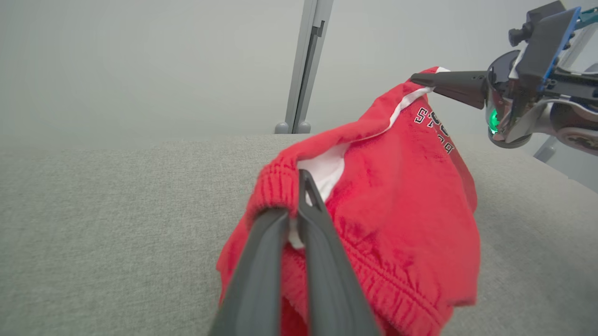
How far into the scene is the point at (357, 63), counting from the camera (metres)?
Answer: 0.588 m.
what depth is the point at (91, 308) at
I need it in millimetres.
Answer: 124 mm.
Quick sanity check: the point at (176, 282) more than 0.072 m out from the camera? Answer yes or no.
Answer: Yes.
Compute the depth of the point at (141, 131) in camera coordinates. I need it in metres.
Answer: 0.521 m.
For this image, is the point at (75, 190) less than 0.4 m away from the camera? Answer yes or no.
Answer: Yes.
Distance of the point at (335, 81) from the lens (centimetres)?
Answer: 60.1 cm.
